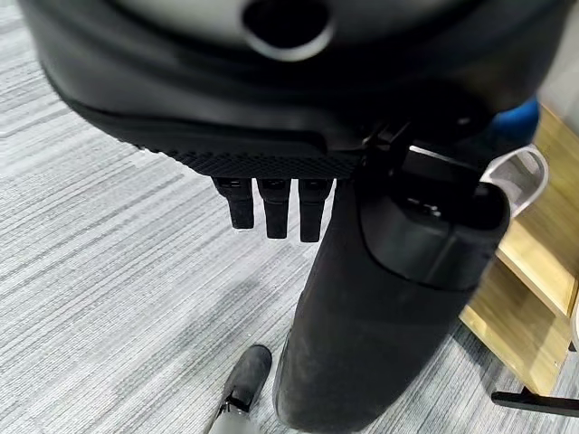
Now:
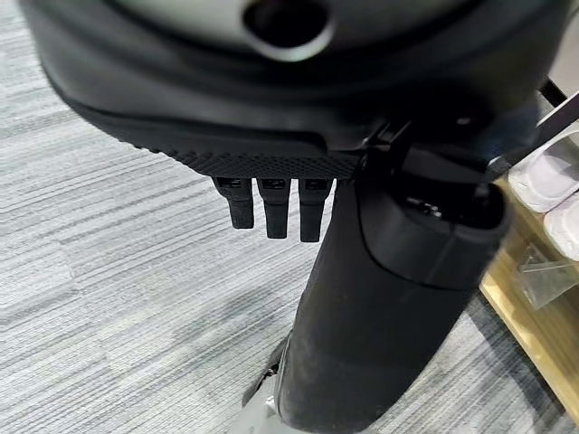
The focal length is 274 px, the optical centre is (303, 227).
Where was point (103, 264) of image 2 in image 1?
[19, 336]
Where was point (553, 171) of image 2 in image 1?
hidden
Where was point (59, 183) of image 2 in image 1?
out of view
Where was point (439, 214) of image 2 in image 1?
on the gripper
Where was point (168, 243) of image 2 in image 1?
[87, 296]
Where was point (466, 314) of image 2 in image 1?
hidden
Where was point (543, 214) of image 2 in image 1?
hidden
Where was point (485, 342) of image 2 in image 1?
hidden
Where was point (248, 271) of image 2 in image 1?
[182, 304]
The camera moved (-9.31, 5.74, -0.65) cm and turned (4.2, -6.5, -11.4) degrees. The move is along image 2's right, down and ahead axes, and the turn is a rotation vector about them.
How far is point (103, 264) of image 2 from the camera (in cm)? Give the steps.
Match in image 1: (19, 336)
Lens distortion: too large to triangulate
Estimated depth: about 50.5 cm
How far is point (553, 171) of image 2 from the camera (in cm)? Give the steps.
Match in image 1: hidden, so can't triangulate
Estimated depth: about 41.4 cm
